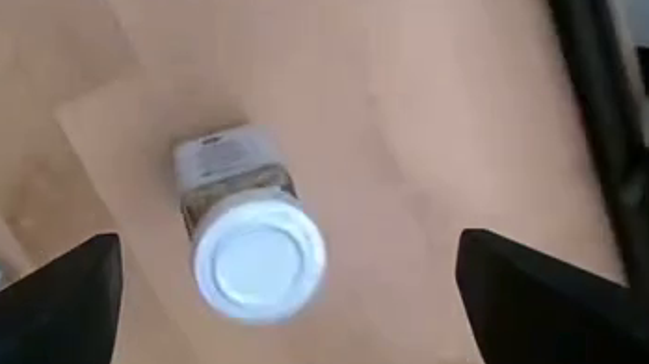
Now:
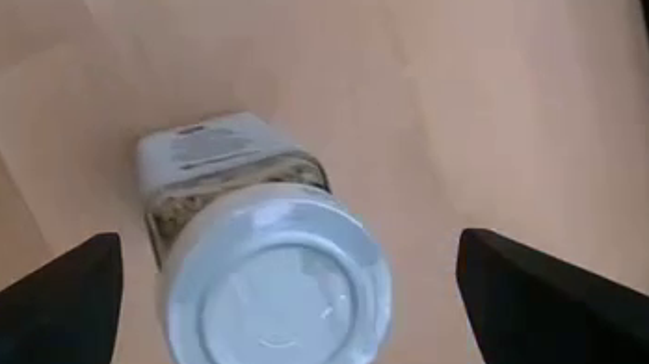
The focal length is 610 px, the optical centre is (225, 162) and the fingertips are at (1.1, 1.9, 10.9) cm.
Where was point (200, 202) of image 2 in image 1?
[212, 200]
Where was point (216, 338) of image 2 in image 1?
[224, 280]
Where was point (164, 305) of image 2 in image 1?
[192, 263]
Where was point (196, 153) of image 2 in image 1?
[211, 162]
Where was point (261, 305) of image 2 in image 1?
[248, 261]
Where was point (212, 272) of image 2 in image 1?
[220, 243]
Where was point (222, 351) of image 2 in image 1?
[228, 287]
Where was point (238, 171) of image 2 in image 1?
[236, 179]
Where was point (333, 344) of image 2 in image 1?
[292, 281]
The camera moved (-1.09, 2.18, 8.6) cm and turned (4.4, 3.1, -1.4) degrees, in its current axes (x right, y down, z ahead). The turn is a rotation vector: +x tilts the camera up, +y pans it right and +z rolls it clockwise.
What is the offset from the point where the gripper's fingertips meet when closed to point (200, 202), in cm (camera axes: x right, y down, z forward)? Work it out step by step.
Match in image 1: (212, 200)
Lens distortion: small
With the camera's turn undone = (212, 200) rotated by (-4.4, -3.1, 1.4) degrees = (177, 247)
Disparity in y = 247 − 202 = 45 px
Pixels from centre = 247 − 162 = 85 px
Depth = (focal length × move down − pixels from centre × move ahead) ÷ disparity = (610 × 2.18 − 85 × 8.6) ÷ 45 = (1329.8 − 731) ÷ 45 = 598.8 ÷ 45 = 13.3 cm
Right of the camera = (x − centre x) × depth ÷ focal length = (200 − 225) × 13.3 ÷ 610 = -0.5 cm
Down from the camera = (y − centre y) × depth ÷ focal length = (202 − 162) × 13.3 ÷ 610 = 0.9 cm
Offset = (right, down, depth) − fingertips = (-0.5, 0.9, 13.3) − (1.1, 1.9, 10.9) = (-1.6, -1.0, 2.4) cm
Would the fingertips close on that exact spot? no
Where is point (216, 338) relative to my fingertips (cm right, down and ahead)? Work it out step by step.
Match in image 1: (224, 280)
Lens distortion: small
With the camera's turn undone = (224, 280) rotated by (-4.4, -3.1, 1.4) degrees = (187, 329)
Disparity in x = 187 − 216 = -29 px
Pixels from centre = 187 − 225 = -38 px
Depth = (focal length × move right − pixels from centre × move ahead) ÷ disparity = (610 × (-1.09) − (-38) × 8.6) ÷ (-29) = (-664.9 − (-326.8)) ÷ (-29) = -338.1 ÷ (-29) = 11.7 cm
Right of the camera = (x − centre x) × depth ÷ focal length = (216 − 225) × 11.7 ÷ 610 = -0.2 cm
Down from the camera = (y − centre y) × depth ÷ focal length = (338 − 162) × 11.7 ÷ 610 = 3.4 cm
Offset = (right, down, depth) − fingertips = (-0.2, 3.4, 11.7) − (1.1, 1.9, 10.9) = (-1.3, 1.5, 0.8) cm
Would the fingertips close on that exact spot? maybe
